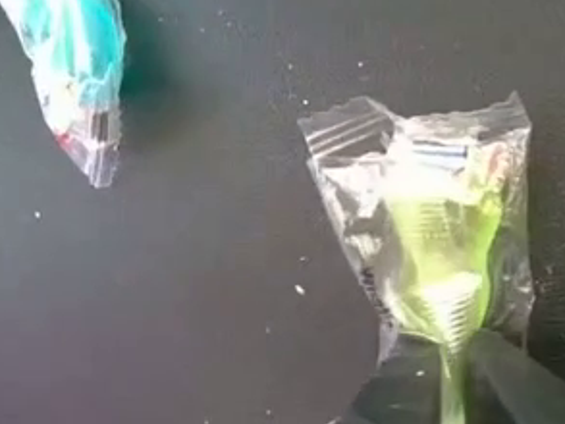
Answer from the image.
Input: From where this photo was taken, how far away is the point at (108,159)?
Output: 14.2 centimeters
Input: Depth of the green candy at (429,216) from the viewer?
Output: 8.6 centimeters
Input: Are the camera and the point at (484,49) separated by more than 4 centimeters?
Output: yes
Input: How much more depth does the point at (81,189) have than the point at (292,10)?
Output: 3.8 centimeters
